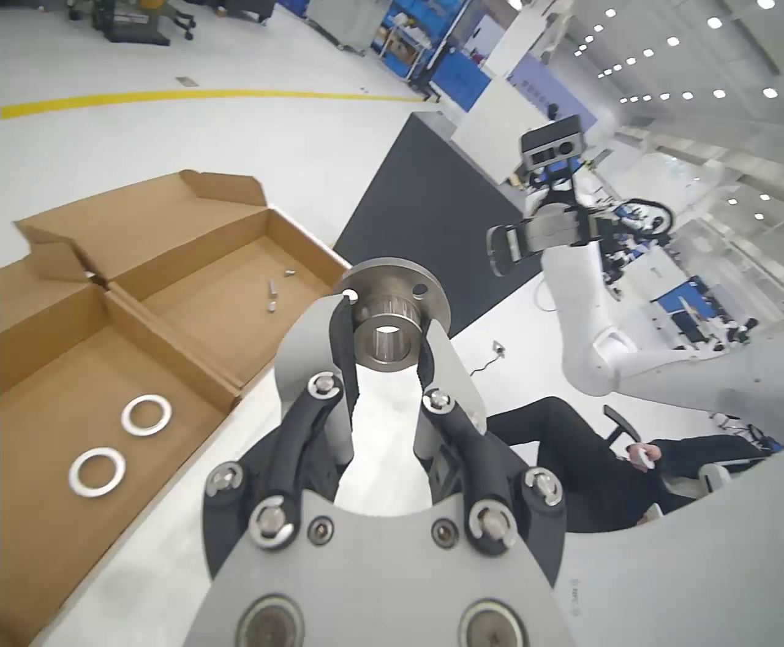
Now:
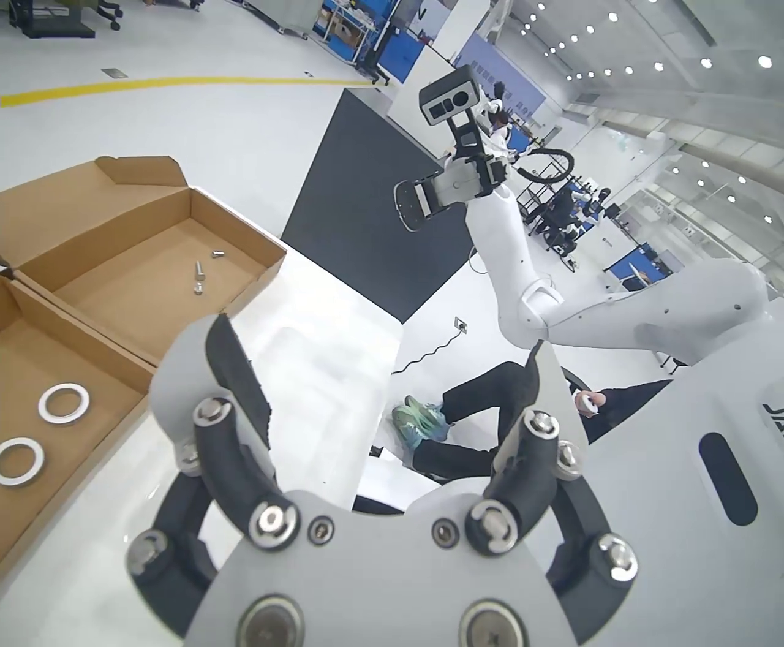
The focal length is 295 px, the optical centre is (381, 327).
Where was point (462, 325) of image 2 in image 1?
[500, 349]
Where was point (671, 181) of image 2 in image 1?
[727, 212]
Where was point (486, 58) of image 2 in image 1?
[538, 78]
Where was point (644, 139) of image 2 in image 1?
[700, 167]
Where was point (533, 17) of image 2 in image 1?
[589, 38]
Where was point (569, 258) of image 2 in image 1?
[615, 286]
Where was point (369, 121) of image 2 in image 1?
[432, 144]
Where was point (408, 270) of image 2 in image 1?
[455, 292]
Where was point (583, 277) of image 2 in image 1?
[629, 307]
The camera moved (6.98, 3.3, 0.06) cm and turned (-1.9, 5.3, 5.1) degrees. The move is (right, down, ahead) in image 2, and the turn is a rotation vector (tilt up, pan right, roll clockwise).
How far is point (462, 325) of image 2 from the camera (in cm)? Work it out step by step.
In image 1: (500, 349)
Lens distortion: small
Corrected for the turn = (500, 349) rotated by (1.9, -5.3, -5.1) degrees = (470, 330)
Shift in x = 470 - 462 = 8 px, too small to triangulate
Depth by eye: about 232.9 cm
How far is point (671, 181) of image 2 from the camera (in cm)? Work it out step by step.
In image 1: (727, 212)
Lens distortion: too large to triangulate
Depth by eye: about 534.0 cm
